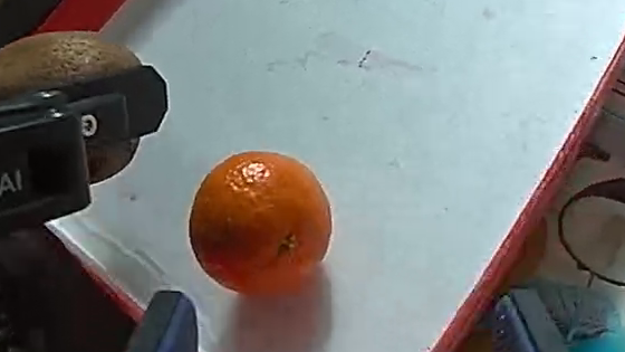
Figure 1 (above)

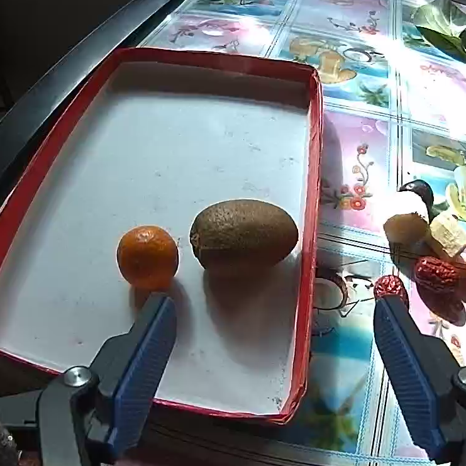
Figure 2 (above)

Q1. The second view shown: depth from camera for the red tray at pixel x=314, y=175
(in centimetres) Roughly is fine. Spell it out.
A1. Twenty-six centimetres

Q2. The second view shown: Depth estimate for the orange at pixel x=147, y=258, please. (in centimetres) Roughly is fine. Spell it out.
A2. Twenty centimetres

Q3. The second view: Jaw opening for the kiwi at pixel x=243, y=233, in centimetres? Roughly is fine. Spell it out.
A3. Four centimetres

